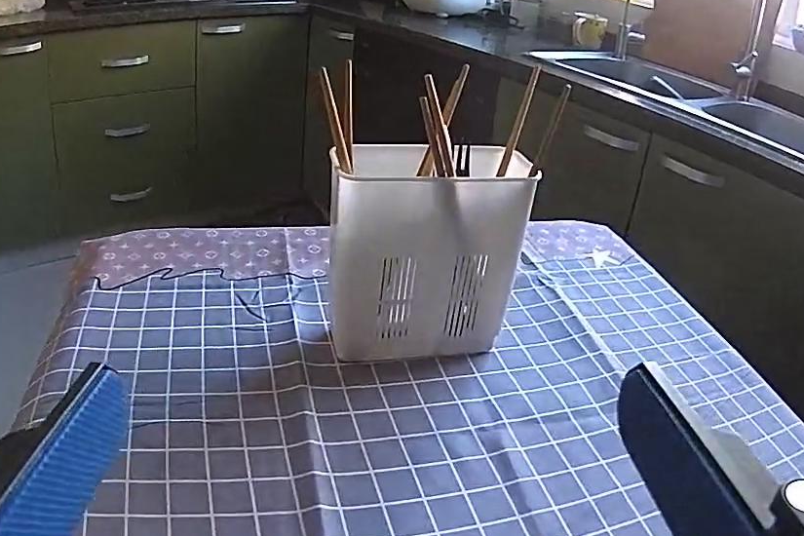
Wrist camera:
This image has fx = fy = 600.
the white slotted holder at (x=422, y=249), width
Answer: 5.4 inches
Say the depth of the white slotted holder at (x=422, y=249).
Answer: 16.3 inches
